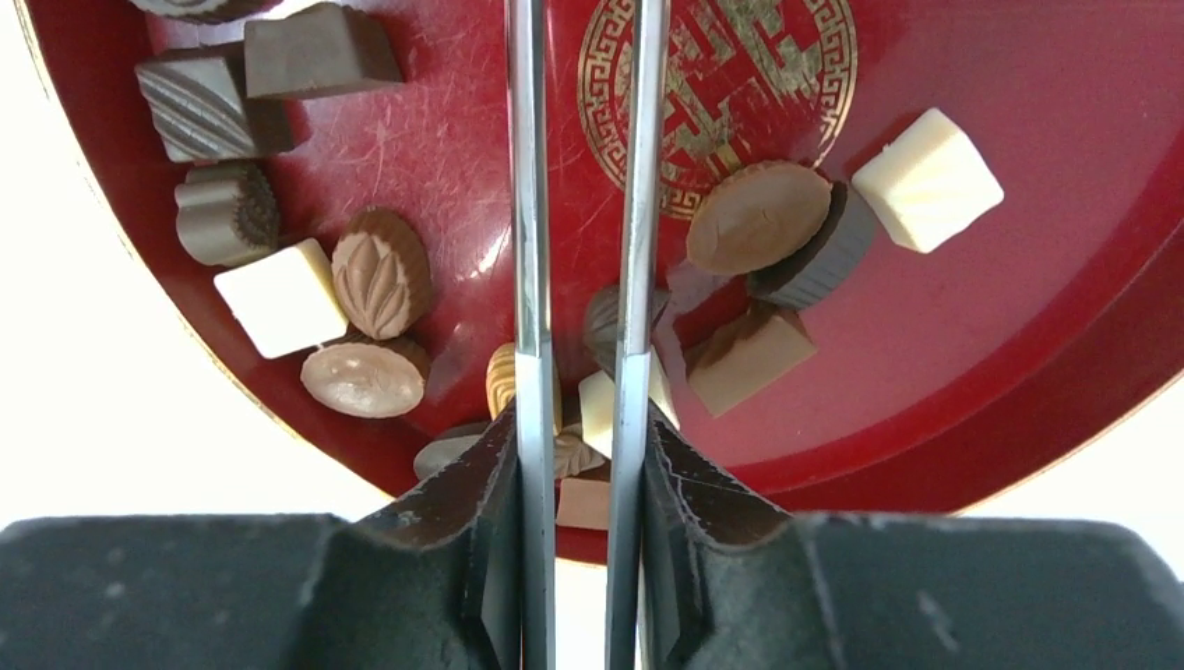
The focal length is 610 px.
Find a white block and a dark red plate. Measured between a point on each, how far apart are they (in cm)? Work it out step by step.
White block: at (926, 184), depth ≈ 14.8 cm
Dark red plate: at (1000, 341), depth ≈ 18.9 cm
Offset in the image plane ≈ 6.0 cm
Depth offset = 18.9 − 14.8 = 4.1 cm
Straight-line distance = √(offset in the image plane² + depth offset²) = √(6.0² + 4.1²) = 7.3 cm
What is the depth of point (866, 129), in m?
0.16
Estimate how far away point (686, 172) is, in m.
0.16
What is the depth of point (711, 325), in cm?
18.4
